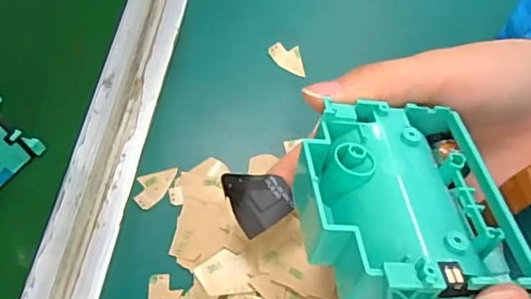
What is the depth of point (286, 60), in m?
0.313
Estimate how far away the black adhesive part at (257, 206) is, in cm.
24.0
